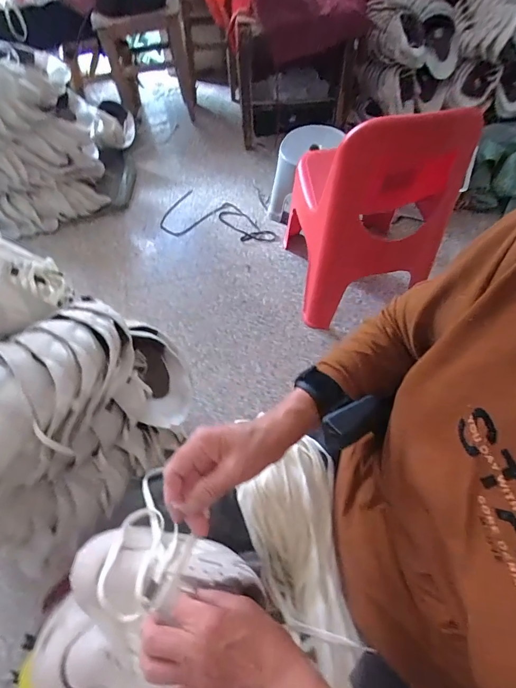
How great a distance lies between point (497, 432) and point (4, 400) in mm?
529

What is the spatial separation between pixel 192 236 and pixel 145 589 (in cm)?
111.6

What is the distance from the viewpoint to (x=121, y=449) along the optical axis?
2.221 ft

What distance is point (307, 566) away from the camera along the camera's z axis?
1.516 ft

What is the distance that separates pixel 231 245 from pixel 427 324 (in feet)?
3.364

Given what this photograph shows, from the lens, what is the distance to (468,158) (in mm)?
801

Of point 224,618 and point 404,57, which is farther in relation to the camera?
point 404,57

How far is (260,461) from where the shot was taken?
1.187 feet

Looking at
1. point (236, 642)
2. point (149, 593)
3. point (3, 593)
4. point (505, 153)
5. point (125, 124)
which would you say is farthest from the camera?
point (125, 124)

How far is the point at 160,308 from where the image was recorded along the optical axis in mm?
1168

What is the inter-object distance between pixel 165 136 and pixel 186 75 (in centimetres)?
28.6

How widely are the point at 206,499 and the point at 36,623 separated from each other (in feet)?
2.393

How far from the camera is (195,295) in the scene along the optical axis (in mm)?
1200

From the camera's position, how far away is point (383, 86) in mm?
1430

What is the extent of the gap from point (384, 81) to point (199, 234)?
0.908 meters

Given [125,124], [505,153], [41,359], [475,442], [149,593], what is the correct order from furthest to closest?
1. [125,124]
2. [505,153]
3. [41,359]
4. [149,593]
5. [475,442]

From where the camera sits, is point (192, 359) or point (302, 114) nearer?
point (192, 359)

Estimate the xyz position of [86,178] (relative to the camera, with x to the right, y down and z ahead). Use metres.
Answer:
(-0.629, -0.608, 1.385)

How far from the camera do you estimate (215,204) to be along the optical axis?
4.534 feet

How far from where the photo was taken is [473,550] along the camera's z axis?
298 millimetres

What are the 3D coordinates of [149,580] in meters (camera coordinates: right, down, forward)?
(-0.116, 0.253, 0.404)

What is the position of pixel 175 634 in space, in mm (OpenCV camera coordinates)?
(-74, 259, 337)

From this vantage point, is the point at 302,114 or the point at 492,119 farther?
the point at 302,114
